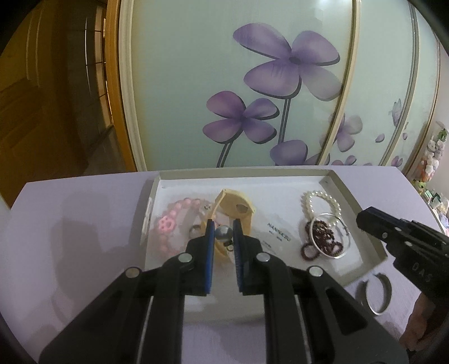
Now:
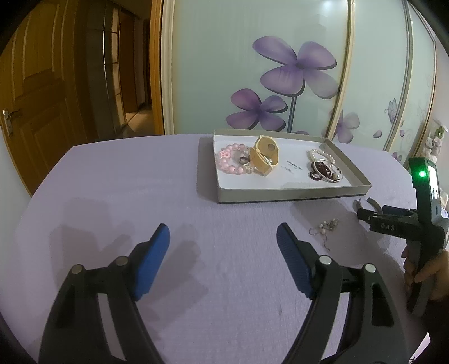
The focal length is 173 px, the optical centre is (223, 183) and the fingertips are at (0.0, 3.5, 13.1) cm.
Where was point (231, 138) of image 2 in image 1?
[185, 182]
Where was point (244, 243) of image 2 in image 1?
out of view
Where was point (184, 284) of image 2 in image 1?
out of view
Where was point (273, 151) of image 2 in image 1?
[245, 214]
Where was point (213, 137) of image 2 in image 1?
[158, 185]
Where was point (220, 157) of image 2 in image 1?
[158, 233]
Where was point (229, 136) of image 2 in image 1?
[183, 180]
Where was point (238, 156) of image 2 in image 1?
[190, 221]
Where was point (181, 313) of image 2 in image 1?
out of view
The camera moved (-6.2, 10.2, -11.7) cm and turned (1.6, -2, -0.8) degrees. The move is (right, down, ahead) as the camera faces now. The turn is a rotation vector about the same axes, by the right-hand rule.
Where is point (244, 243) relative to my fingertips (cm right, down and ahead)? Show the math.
Match in image 1: out of view, so can't triangulate
Depth by eye ~ 18.5 cm
Right of the camera ~ 2.4 cm
Down from the camera ~ 6.8 cm
Offset = (right, down, depth) - fingertips = (2.4, 6.8, 18.5) - (0.0, 3.5, 13.1) = (2.4, 3.3, 5.4) cm
Between the fingers? no
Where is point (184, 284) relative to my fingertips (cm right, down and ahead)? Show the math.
Match in image 1: out of view, so can't triangulate
Depth by eye ~ 14.4 cm
Right of the camera ~ -3.8 cm
Down from the camera ~ 9.8 cm
Offset = (right, down, depth) - fingertips = (-3.8, 9.8, 14.4) - (0.0, 3.5, 13.1) = (-3.8, 6.3, 1.3) cm
Between the fingers? no
